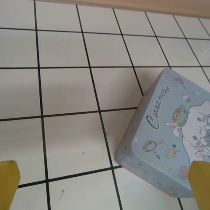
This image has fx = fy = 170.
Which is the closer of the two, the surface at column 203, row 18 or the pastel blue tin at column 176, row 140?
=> The pastel blue tin at column 176, row 140
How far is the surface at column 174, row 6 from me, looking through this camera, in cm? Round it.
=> 54 centimeters
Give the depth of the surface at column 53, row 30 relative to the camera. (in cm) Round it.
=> 38 centimeters
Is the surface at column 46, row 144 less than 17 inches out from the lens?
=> Yes
